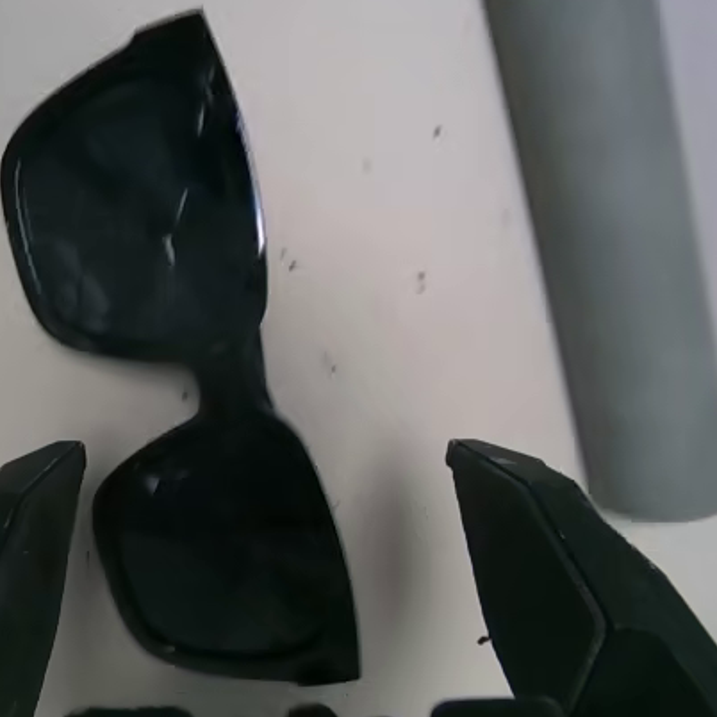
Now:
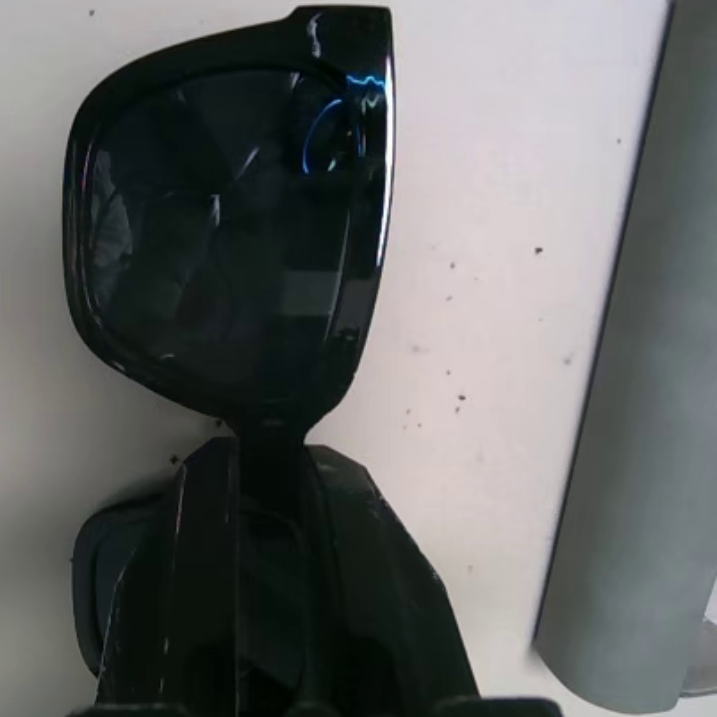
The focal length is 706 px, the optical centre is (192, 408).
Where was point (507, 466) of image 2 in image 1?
[494, 334]
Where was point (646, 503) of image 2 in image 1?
[618, 308]
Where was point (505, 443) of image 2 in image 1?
[483, 313]
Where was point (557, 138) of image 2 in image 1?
[418, 42]
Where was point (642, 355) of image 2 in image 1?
[560, 183]
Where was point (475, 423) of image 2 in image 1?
[448, 302]
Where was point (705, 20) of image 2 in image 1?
out of view
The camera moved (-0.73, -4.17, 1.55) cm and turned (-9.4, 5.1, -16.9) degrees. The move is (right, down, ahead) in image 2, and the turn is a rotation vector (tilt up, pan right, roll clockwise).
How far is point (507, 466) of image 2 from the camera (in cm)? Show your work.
In image 1: (494, 334)
Lens distortion: small
Corrected for the turn = (494, 334) rotated by (9.4, -5.1, 16.9) degrees = (453, 302)
Shift in y = 302 - 466 = -164 px
Pixels from centre = 302 - 408 = -106 px
Depth = (focal length · move down - pixels from centre · move ahead) / shift = (706 · (-4.17) - (-106) · 1.55) / (-164) = (-2944.02 - (-164.3)) / (-164) = -2779.72 / (-164) = 16.9 cm
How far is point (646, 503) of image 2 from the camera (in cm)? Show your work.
In image 1: (618, 308)
Lens distortion: small
Corrected for the turn = (618, 308) rotated by (9.4, -5.1, 16.9) degrees = (572, 314)
Shift in y = 314 - 503 = -189 px
Pixels from centre = 314 - 408 = -94 px
Depth = (focal length · move down - pixels from centre · move ahead) / shift = (706 · (-4.17) - (-94) · 1.55) / (-189) = (-2944.02 - (-145.7)) / (-189) = -2798.32 / (-189) = 14.8 cm
